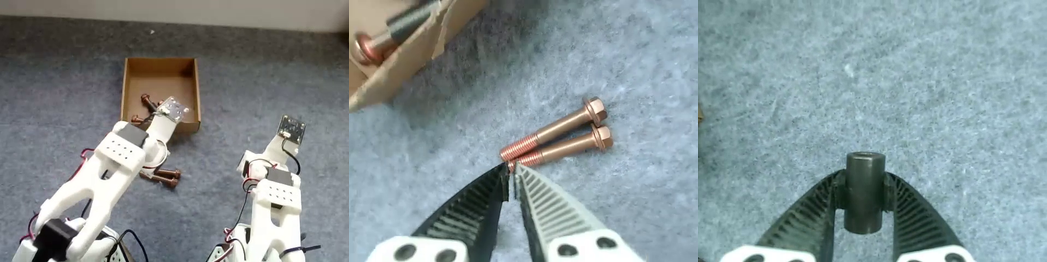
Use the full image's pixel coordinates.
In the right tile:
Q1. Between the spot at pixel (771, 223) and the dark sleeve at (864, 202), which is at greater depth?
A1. the spot at pixel (771, 223)

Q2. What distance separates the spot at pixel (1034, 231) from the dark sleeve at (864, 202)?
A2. roughly 10.8 centimetres

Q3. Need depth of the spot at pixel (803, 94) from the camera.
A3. roughly 16.4 centimetres

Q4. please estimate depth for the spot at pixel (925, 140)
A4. roughly 15.5 centimetres

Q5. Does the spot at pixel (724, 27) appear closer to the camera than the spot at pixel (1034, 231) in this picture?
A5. no

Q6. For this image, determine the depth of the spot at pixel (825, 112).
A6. roughly 16.2 centimetres

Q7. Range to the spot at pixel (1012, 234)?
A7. roughly 14.7 centimetres

